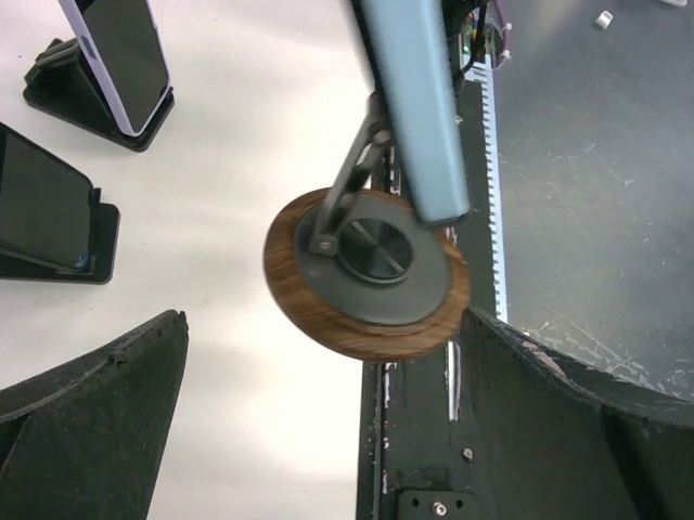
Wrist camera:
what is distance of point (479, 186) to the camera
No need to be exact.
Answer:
52 centimetres
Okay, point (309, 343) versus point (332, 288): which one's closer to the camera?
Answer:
Point (332, 288)
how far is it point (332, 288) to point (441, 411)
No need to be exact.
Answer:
28 centimetres
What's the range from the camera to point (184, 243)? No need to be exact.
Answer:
41 centimetres
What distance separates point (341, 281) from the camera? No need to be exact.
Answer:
19 centimetres
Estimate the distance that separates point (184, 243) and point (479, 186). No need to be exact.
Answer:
31 centimetres
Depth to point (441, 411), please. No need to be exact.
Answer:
42 centimetres
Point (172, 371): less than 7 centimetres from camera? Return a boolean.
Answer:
False
